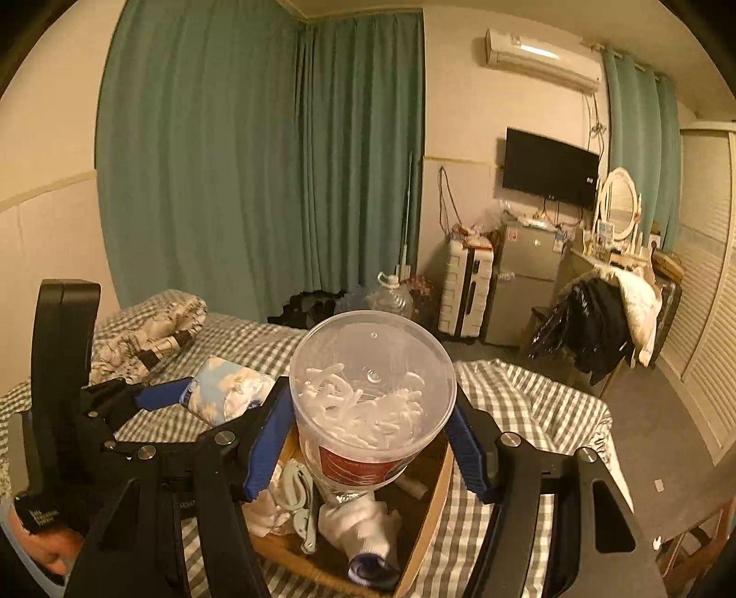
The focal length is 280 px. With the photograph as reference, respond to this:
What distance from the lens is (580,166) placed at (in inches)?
53.66

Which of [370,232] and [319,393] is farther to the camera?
[370,232]

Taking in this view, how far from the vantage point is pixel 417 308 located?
1.874 m

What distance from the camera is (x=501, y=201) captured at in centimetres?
170.7

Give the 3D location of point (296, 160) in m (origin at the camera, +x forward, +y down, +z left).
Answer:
(1.913, -1.131, 0.552)

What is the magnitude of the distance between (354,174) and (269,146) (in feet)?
2.200

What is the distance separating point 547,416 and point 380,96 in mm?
2158

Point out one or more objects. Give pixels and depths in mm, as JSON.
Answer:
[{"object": "open cardboard box", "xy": [427, 528], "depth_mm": 166}]

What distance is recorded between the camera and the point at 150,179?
806 millimetres

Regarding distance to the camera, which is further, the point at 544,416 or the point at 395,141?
the point at 395,141

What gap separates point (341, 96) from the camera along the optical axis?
1707 millimetres

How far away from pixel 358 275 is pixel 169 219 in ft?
5.086

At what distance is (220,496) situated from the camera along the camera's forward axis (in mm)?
49

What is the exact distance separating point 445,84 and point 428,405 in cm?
219.1

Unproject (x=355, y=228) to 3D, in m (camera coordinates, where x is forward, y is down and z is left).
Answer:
(2.127, -0.614, 0.098)

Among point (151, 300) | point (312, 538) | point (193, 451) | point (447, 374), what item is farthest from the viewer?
point (151, 300)

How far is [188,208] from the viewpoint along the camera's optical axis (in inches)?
41.00

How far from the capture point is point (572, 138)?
133.8 cm
